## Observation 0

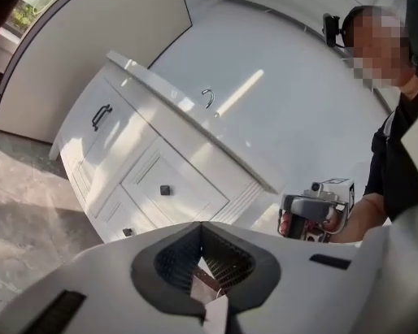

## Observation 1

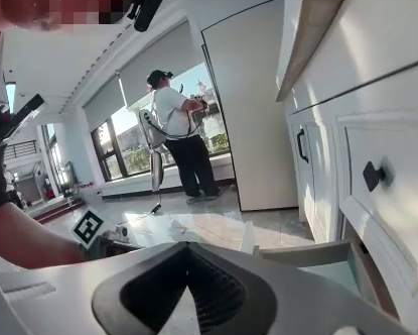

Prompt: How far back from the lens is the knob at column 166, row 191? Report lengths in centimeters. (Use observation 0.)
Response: 34.8 cm

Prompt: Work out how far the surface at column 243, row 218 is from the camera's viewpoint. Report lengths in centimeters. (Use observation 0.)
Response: 78.7 cm

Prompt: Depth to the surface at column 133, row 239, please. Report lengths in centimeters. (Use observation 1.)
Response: 123.5 cm

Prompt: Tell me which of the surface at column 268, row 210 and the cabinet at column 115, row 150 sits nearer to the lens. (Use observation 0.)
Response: the cabinet at column 115, row 150

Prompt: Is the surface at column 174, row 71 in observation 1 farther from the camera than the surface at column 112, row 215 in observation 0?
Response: yes

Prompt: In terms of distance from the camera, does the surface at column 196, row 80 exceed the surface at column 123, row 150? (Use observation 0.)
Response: yes

